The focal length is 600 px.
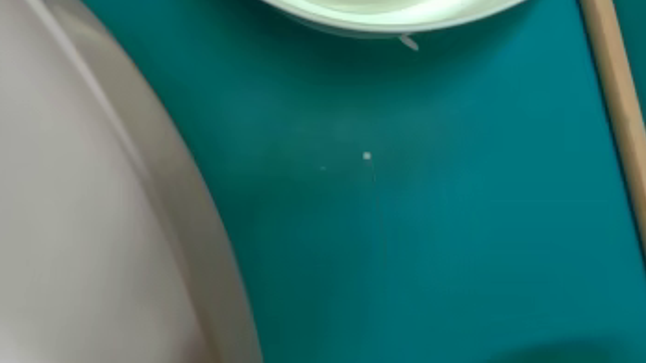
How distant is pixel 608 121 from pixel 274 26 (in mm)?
101

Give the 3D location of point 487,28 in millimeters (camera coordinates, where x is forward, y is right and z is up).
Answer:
(186, 48, 45)

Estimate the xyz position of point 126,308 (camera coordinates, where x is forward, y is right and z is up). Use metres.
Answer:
(0.097, -0.033, -0.021)

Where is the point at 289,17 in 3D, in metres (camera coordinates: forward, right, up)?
(0.182, -0.010, 0.048)

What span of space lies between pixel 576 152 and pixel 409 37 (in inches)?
2.32

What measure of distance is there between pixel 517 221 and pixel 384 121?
0.049 meters

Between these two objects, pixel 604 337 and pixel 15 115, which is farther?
pixel 604 337

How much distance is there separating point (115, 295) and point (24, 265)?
0.019 metres

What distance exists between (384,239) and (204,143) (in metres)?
0.062

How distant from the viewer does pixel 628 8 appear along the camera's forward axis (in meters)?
0.182

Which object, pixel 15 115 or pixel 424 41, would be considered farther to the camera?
pixel 424 41

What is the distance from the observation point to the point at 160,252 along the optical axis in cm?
9.4

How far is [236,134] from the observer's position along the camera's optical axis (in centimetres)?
18.3

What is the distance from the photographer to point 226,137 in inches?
7.22

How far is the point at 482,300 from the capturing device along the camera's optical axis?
0.595ft

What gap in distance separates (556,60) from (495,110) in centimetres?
2.2

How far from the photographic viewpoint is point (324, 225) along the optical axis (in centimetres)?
18.2

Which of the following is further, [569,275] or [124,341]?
[569,275]

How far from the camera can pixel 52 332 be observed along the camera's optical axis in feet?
0.334

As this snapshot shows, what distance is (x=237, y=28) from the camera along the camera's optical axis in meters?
0.185

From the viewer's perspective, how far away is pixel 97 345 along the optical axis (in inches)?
3.95
